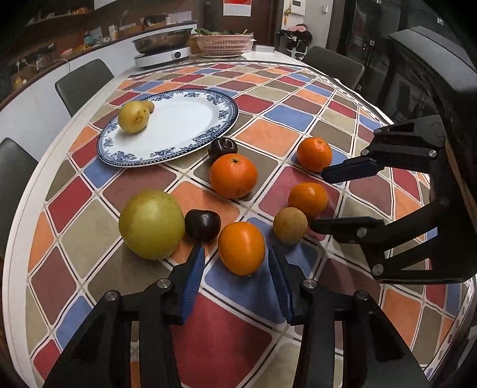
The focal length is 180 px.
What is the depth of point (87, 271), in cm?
11.5
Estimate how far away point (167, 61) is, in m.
0.51
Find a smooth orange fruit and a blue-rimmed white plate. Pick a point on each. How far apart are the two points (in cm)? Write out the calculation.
Smooth orange fruit: pixel (241, 243), depth ~ 11.3 cm
Blue-rimmed white plate: pixel (186, 119), depth ~ 24.1 cm
Gap across the image ~ 16.6 cm
Depth gap = 24.1 - 11.3 = 12.8 cm
Straight-line distance = sqrt(gap across the image**2 + depth gap**2) = sqrt(16.6**2 + 12.8**2) = 21.0 cm
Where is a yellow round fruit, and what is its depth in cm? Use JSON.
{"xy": [151, 220], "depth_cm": 10.2}
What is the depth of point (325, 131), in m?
0.25
